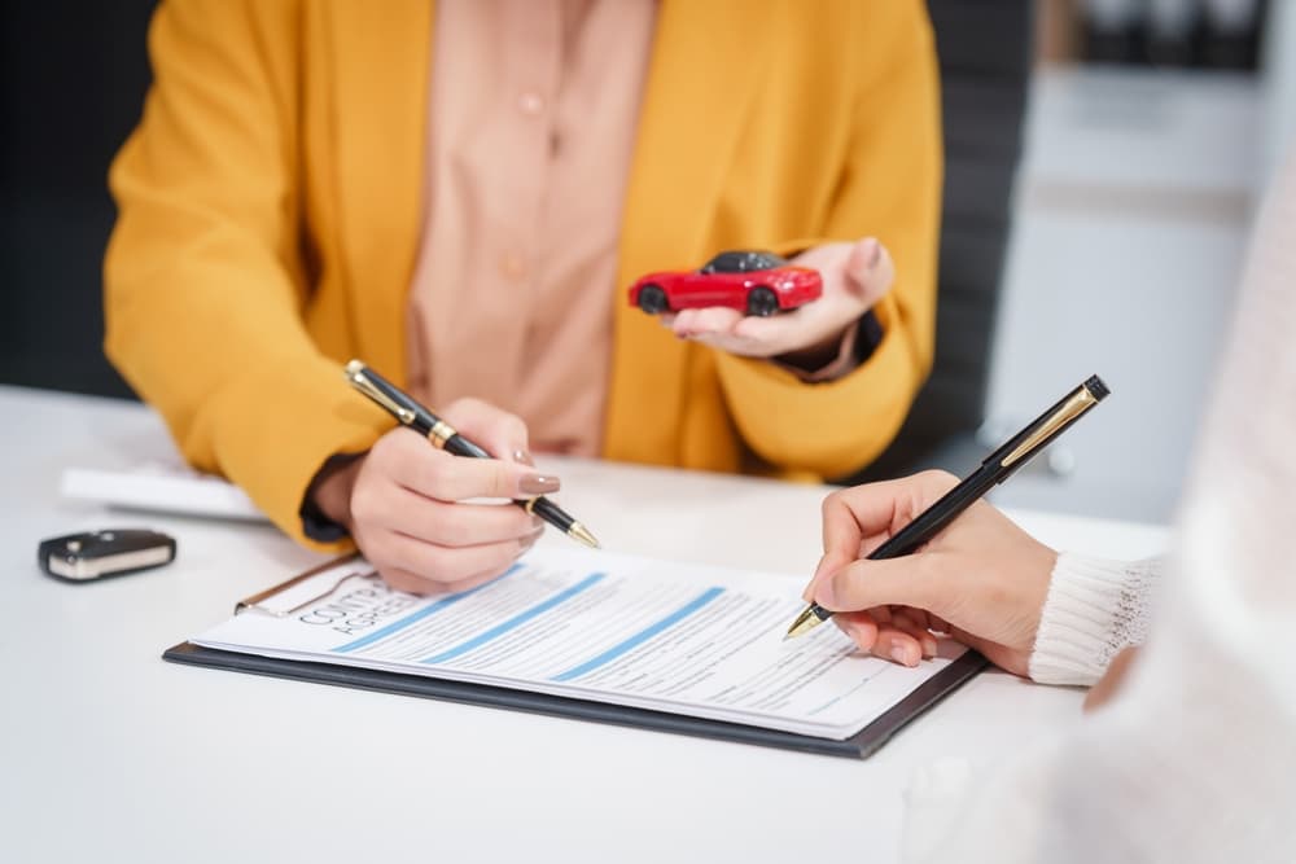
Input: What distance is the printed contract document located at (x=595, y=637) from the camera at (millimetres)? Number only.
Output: 895
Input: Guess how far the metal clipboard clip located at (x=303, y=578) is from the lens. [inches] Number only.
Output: 37.9
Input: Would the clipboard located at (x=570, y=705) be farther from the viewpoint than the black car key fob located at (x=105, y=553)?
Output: No
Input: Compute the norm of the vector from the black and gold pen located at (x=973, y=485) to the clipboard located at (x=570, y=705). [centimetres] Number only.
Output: 18.7
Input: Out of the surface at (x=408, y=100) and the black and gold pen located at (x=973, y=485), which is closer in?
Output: black and gold pen located at (x=973, y=485)
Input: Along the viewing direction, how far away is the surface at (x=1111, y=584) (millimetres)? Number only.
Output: 871
